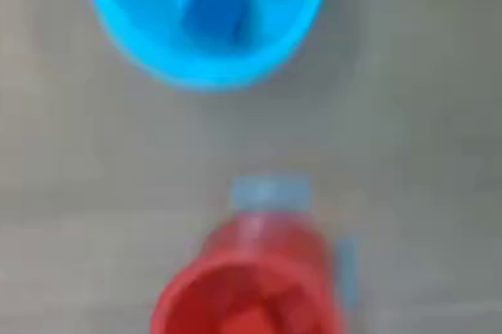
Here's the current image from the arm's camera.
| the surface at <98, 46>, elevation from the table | 0 cm. |
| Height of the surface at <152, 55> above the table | 7 cm. |
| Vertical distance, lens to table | 40 cm. |
